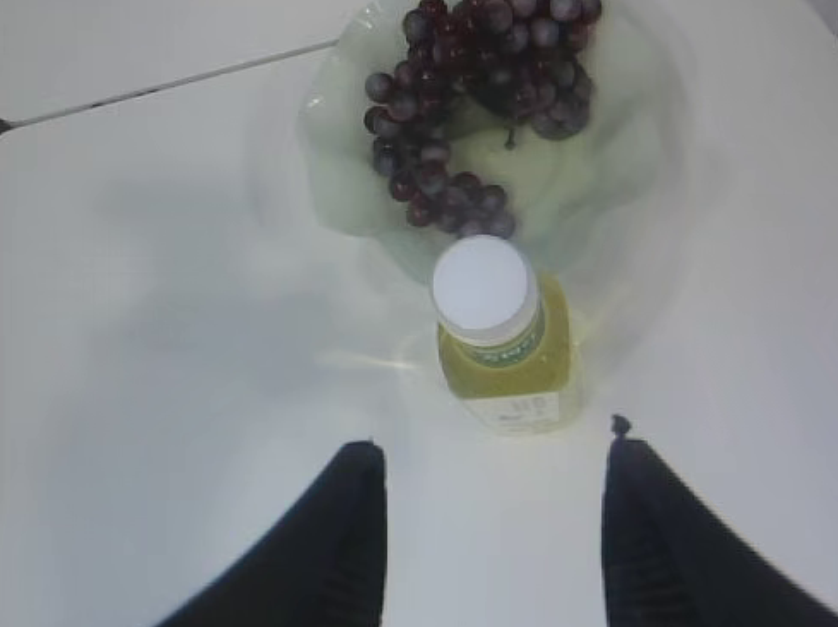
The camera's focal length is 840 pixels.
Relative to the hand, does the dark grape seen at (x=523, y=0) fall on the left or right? The answer is right.
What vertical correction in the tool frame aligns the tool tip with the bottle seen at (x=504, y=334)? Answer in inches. In the gripper's frame, the vertical correction needed to align with the bottle seen at (x=504, y=334) is 2.5 inches down.
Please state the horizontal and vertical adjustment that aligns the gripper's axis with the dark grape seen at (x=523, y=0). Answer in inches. It's 0.8 inches to the right and 1.9 inches up in the gripper's frame.
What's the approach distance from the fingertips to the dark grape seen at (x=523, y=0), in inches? About 16.0 inches.
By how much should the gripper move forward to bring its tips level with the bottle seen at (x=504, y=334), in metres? That'd be 0.192 metres.
